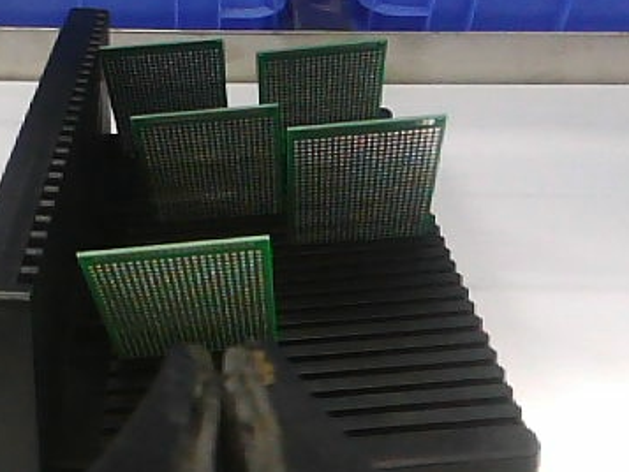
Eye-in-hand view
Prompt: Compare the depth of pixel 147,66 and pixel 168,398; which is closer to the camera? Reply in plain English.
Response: Should be pixel 168,398.

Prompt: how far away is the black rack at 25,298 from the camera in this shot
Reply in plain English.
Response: That's 23.8 centimeters.

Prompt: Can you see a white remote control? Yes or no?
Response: no

